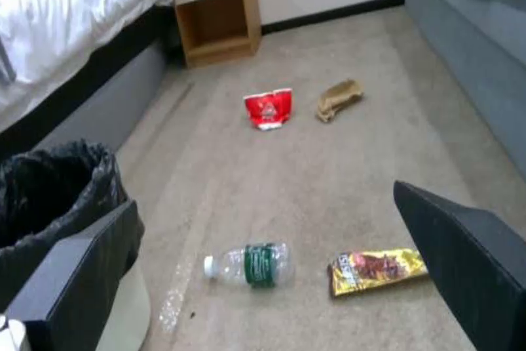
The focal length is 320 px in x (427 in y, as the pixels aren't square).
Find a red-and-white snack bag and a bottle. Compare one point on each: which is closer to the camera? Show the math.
Red-and-white snack bag: pixel (268, 109), depth ≈ 111.3 cm
Bottle: pixel (264, 264), depth ≈ 61.2 cm
Compare the depths: 61.2 < 111.3
Closer: bottle
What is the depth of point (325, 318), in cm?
55.8
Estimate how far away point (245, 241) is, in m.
0.743
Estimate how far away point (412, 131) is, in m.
0.902
